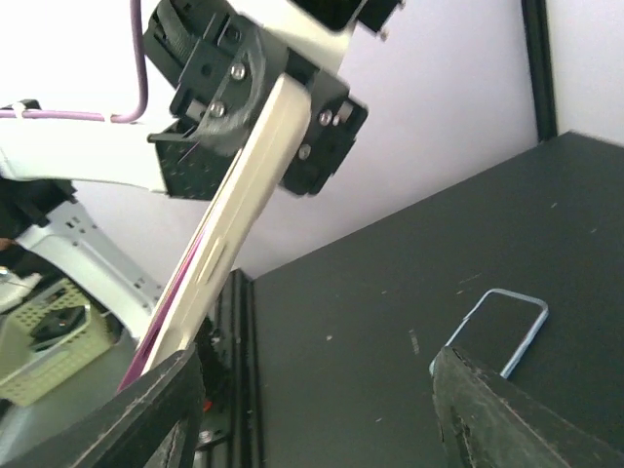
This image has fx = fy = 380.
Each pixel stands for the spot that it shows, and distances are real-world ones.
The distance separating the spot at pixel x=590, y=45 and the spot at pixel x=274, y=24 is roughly 27.1 in.
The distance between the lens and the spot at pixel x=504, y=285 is 20.5 in.
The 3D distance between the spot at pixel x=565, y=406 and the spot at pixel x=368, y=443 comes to 8.0 in.
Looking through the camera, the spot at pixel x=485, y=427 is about 2.7 in away.
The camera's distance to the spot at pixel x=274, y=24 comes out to 8.0 in.
